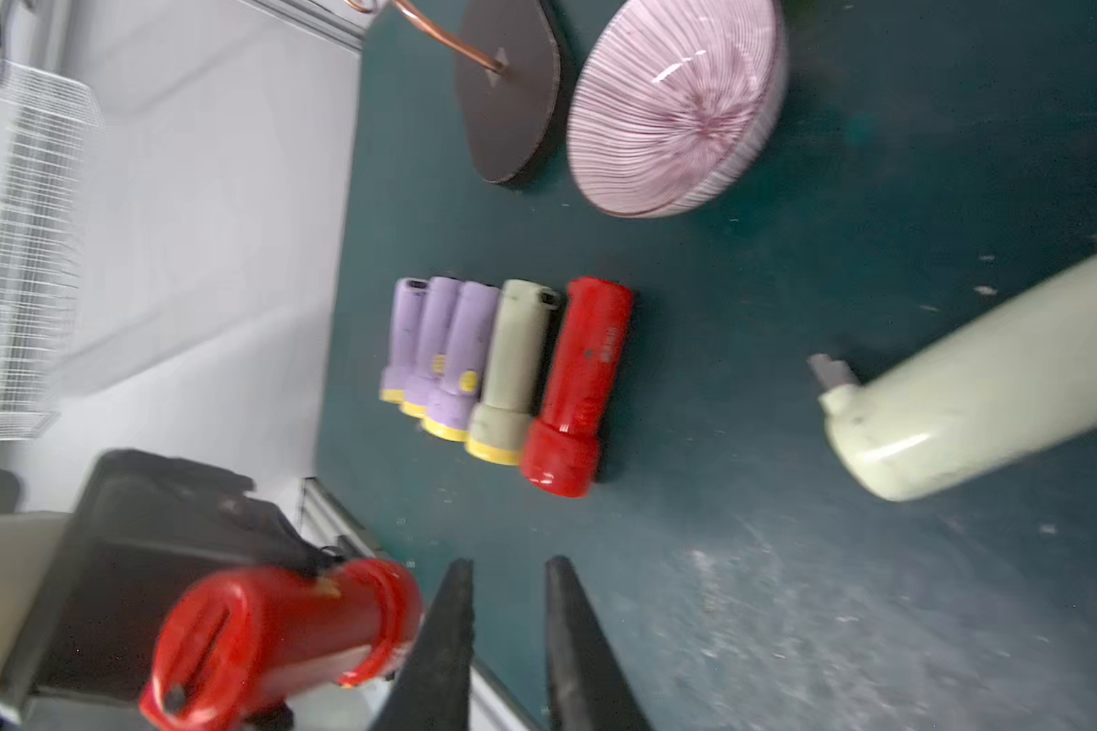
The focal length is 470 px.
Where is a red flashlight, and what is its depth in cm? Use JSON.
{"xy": [562, 452], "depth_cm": 27.7}
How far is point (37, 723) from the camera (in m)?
0.14
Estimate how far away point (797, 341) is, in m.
0.22
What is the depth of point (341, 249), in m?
0.80
